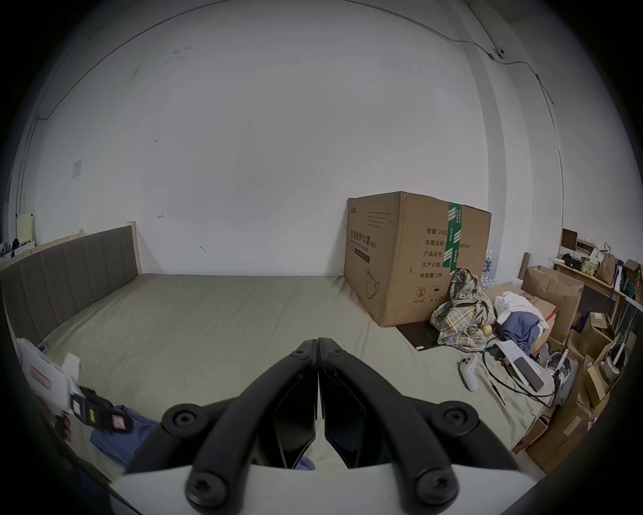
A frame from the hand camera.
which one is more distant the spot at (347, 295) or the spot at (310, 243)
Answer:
spot at (310, 243)
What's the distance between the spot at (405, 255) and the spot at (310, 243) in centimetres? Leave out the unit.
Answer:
67.5
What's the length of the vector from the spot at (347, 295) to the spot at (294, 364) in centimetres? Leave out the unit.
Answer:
90.2
